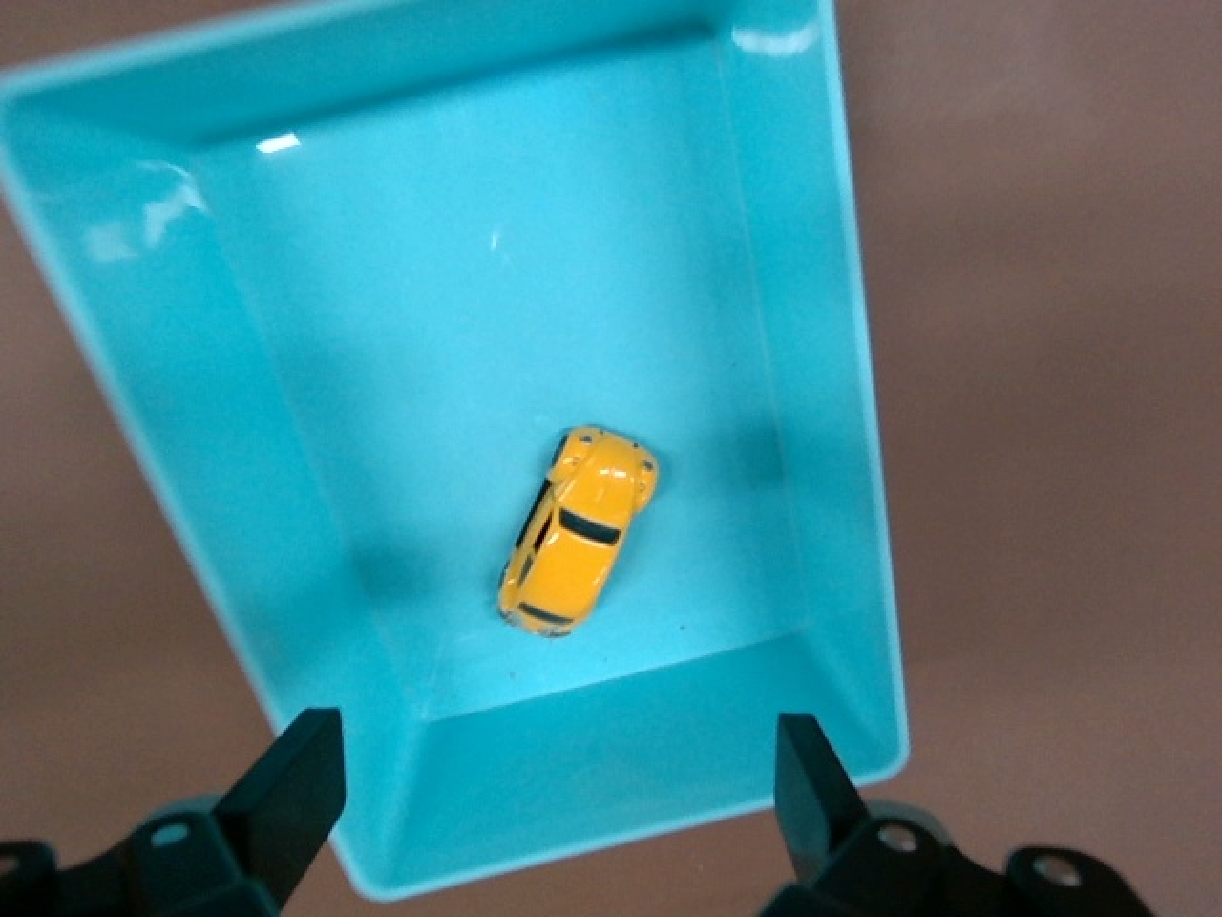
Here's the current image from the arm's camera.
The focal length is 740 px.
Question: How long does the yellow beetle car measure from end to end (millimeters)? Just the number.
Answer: 103

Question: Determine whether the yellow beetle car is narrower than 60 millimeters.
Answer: Yes.

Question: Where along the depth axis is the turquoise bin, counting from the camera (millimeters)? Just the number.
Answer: 311

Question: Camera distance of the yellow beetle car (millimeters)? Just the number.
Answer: 336

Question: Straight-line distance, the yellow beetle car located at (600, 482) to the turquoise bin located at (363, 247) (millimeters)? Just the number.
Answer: 143

